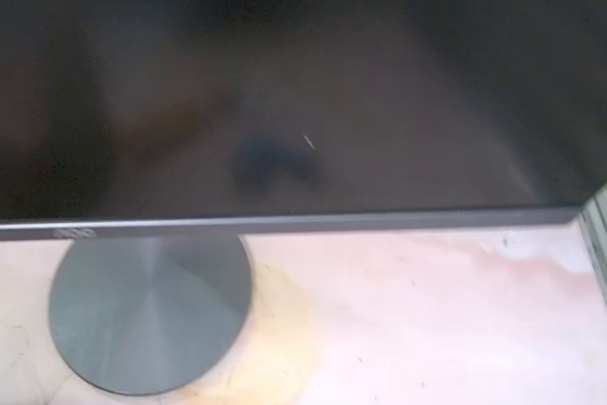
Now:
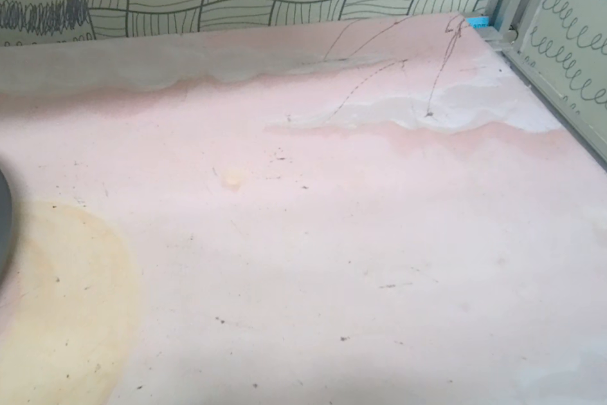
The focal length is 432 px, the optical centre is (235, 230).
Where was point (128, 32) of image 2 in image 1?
hidden
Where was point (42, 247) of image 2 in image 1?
[264, 293]
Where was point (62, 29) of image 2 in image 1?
hidden
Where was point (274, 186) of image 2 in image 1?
[395, 279]
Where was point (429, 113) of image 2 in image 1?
[504, 241]
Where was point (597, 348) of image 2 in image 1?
out of view
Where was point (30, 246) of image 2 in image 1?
[257, 291]
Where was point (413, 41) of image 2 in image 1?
hidden
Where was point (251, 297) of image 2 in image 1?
[376, 350]
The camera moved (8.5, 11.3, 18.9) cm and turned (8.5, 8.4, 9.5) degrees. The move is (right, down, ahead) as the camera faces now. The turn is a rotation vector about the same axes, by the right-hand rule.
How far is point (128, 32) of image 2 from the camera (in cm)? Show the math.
In image 1: hidden, so can't triangulate
Depth by eye ≈ 41.1 cm
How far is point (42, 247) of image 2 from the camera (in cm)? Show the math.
In image 1: (264, 293)
Lens distortion: small
Corrected for the turn = (264, 293) rotated by (-8.5, -8.4, -9.5) degrees = (216, 360)
Disparity in x = 216 - 42 = 174 px
Pixels from centre = 216 - 235 = -19 px
Depth = (focal length × move right - pixels from centre × move ahead) / disparity = (432 × 8.5 - (-19) × 18.9) / 174 = (3672 - (-359.1)) / 174 = 4031.1 / 174 = 23.2 cm
